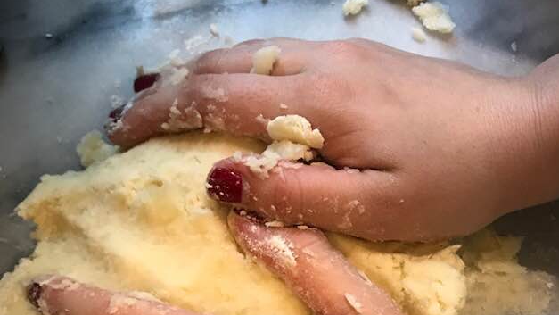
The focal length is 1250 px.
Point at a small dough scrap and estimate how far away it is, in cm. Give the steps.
Position in the image: (277, 156)
Opposite edges: (244, 164), (310, 148)
Span in pixels = √((310 − 244)² + (164 − 148)²) = 68 px
True span ≈ 2.5 cm
Depth = focal length × true span / span in pixels = 1250 × 2.5 / 68 = 46.0 cm
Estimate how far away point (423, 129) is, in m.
0.477
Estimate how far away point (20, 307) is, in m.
0.486
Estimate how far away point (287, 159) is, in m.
0.468
